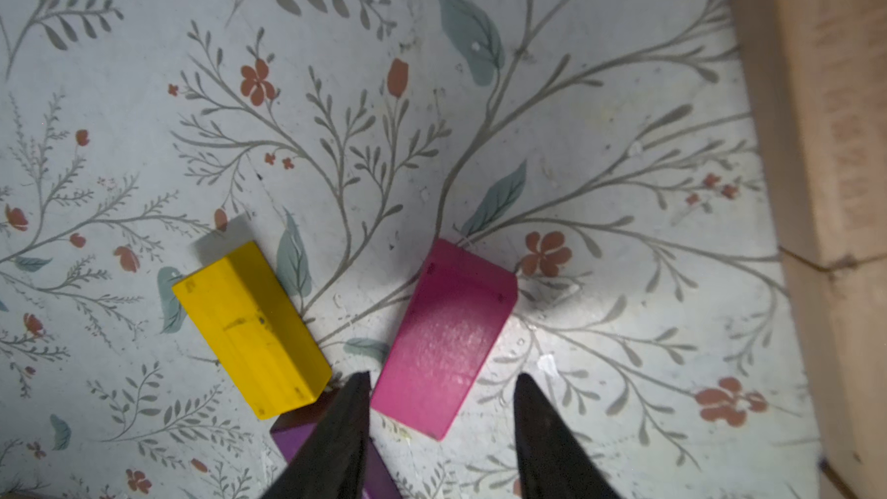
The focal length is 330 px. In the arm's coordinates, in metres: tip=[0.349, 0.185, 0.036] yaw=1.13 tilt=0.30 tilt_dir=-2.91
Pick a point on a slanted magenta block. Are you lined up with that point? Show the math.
Slanted magenta block: pixel (447, 333)
Spot straight below the gripper: (452, 368)
Offset right in the image ~ -0.002 m
Offset up in the image ~ 0.013 m
Image right, in the arm's axes = (cos(yaw), sin(yaw)) = (cos(1.13), sin(1.13)) = (0.427, 0.904)
Image up, in the arm's axes = (-sin(yaw), cos(yaw)) = (-0.904, 0.427)
Move = offset right * image right + offset up * image up = -0.002 * (0.427, 0.904) + 0.013 * (-0.904, 0.427) = (-0.013, 0.004) m
New position = tip + move = (0.349, 0.185) + (-0.013, 0.004) = (0.336, 0.189) m
Distance to move = sqrt((-0.013)**2 + 0.004**2) = 0.014 m
Lined up (within 0.02 m)? 0.014 < 0.02, so yes
